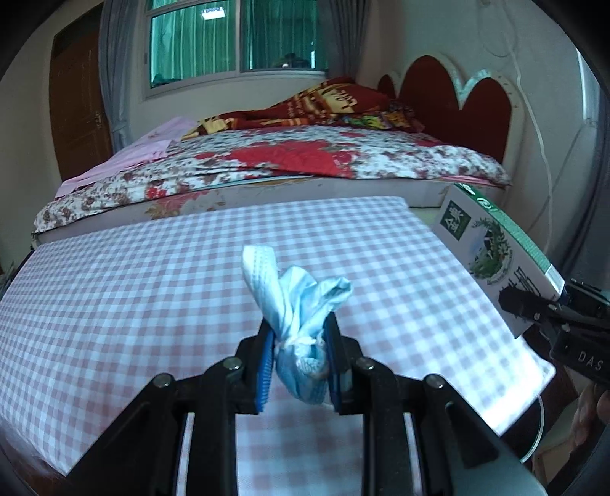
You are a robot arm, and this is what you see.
Is the point at 241,313 nearer the camera than the point at 182,372, or is it the reverse?
point at 182,372
The point at 169,136 from the point at 273,112, distance? (Unit: millimetres) Leave out the unit.
667
So how far away from us is the point at 152,242 in this picture? (Unit: millimetres) Leave out the unit.
399
Find the depth of the point at 331,347. (Unit: millimetres) Leave out the unit.
88
is the camera less than 2100 mm away from the point at 273,112
Yes or no?
yes
